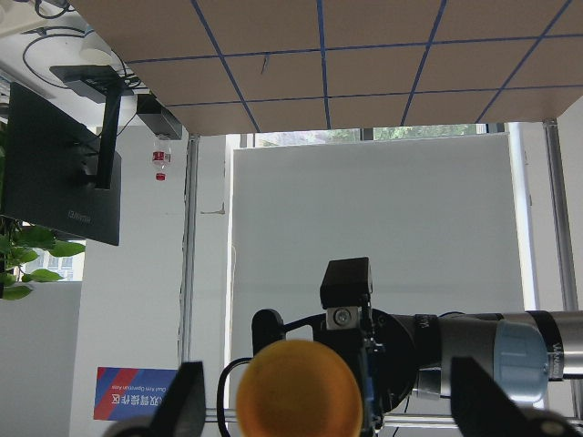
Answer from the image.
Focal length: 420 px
[request] What is the distance between the camera and the spot at pixel [417, 110]?
1: 2 ft
2: 9 ft
3: 4 ft
[reply] 3
[request] What is the distance between the camera and the spot at pixel [44, 325]?
1: 6 ft
2: 9 ft
[reply] 2
[request] What is the distance between the camera and the spot at pixel [567, 93]?
1: 4 ft
2: 7 ft
3: 2 ft
4: 1 ft
[reply] 1
